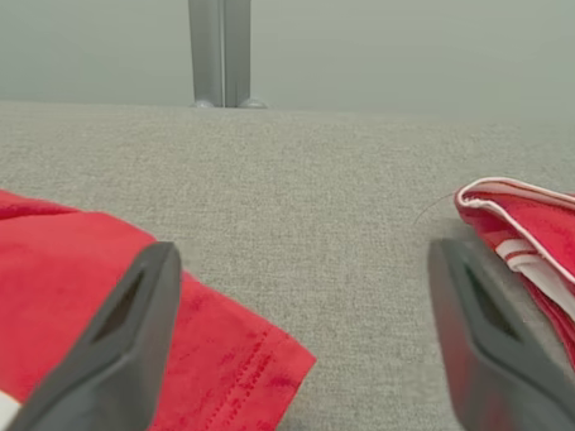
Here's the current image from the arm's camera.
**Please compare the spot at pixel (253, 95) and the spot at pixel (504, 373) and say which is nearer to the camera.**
The spot at pixel (504, 373)

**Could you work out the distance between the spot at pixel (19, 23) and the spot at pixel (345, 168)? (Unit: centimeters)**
Approx. 54.4 cm

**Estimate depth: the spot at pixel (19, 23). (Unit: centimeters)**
Approx. 74.0 cm

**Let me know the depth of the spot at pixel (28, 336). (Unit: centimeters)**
Approx. 17.8 cm

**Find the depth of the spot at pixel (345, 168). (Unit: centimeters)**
Approx. 38.4 cm

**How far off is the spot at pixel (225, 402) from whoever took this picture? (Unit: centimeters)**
Approx. 19.0 cm

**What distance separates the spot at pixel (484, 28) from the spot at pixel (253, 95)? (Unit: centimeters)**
Approx. 29.3 cm

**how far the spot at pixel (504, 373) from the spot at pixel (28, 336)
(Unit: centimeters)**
Approx. 14.3 cm

